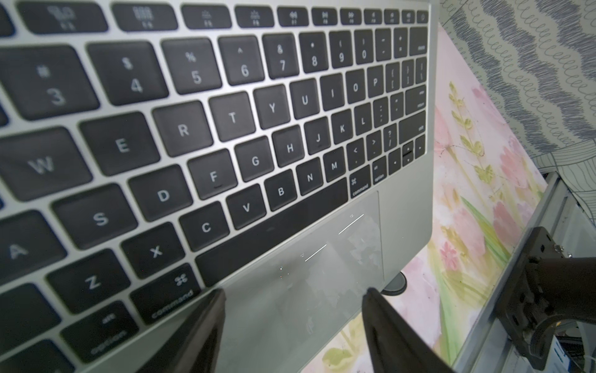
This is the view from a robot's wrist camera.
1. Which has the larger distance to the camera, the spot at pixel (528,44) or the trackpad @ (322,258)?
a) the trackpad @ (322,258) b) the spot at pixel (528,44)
b
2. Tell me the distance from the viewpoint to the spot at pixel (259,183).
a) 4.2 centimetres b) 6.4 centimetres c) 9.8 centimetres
c
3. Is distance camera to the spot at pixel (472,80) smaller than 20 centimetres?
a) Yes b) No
b
